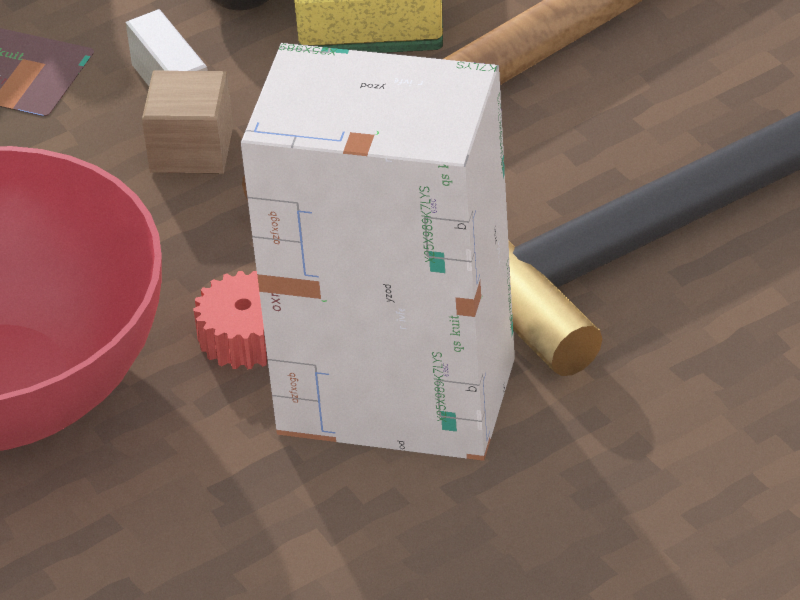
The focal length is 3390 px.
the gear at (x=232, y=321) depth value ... 1.50 metres
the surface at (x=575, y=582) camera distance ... 1.40 metres
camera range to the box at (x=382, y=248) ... 1.38 metres
